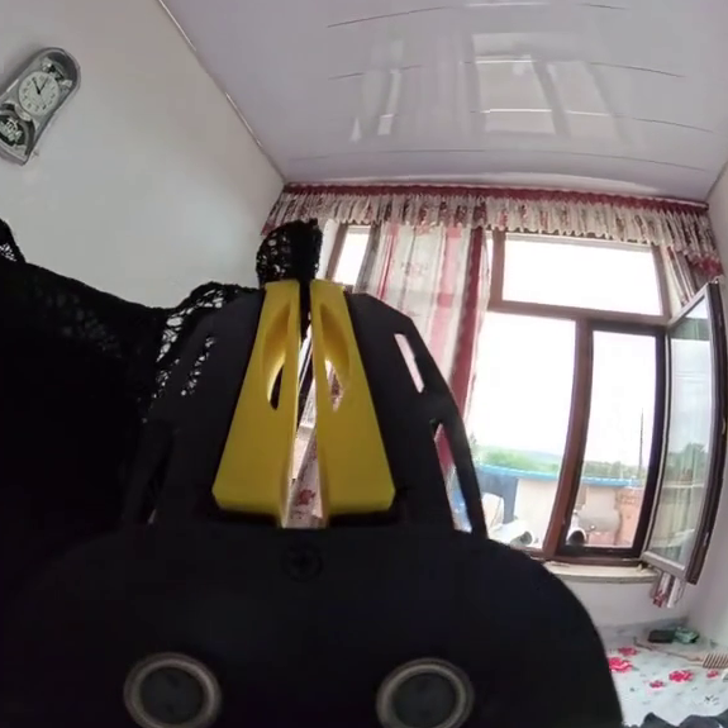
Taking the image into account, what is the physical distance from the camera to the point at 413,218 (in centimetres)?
240.6

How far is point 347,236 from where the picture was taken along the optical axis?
2.723 meters

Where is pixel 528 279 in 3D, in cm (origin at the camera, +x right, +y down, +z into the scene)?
(113.4, -52.3, 229.0)

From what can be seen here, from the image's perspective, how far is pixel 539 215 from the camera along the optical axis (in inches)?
82.89

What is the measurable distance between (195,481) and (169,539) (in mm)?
15

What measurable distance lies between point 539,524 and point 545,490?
202mm

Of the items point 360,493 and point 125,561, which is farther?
point 360,493

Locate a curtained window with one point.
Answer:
(566, 377)

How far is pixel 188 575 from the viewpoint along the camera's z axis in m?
0.046

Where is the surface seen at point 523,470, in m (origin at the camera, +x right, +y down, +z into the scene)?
(0.963, 0.654, 2.064)

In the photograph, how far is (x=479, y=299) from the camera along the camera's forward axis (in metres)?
2.223

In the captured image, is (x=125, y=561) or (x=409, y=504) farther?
(x=409, y=504)

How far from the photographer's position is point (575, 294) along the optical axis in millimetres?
2175

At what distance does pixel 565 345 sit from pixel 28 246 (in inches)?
114.14

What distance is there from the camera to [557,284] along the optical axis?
7.302ft

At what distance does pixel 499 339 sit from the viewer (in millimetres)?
2267

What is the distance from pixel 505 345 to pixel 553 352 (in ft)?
1.036
